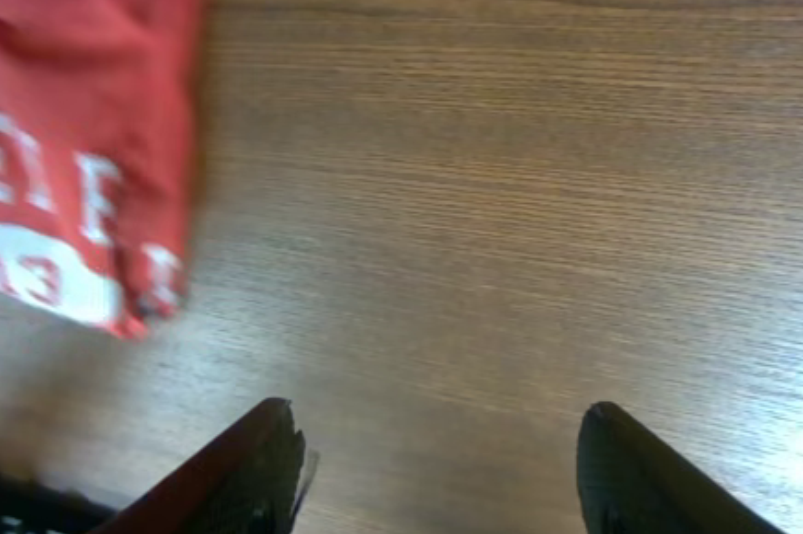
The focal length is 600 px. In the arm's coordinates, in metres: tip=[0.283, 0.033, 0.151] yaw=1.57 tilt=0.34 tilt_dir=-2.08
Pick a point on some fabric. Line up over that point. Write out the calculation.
Fabric: at (23, 105)
Going straight down, the gripper lands at: (556, 199)
Gap right in the picture ≈ -0.237 m
Gap up in the picture ≈ 0.034 m
Picture right, in the arm's axes = (cos(yaw), sin(yaw)) = (cos(1.57), sin(1.57)) = (0.001, 1.000)
Picture up, in the arm's axes = (-sin(yaw), cos(yaw)) = (-1.000, 0.001)
Move = gap right · picture right + gap up · picture up = -0.237 · (0.001, 1.000) + 0.034 · (-1.000, 0.001) = (-0.034, -0.237) m
Goal = tip + move = (0.283, 0.033) + (-0.034, -0.237) = (0.249, -0.204) m
Distance to move = √((-0.034)² + (-0.237)²) = 0.239 m
Lined up before the move (within 0.02 m)? 0.239 ≥ 0.02, so no
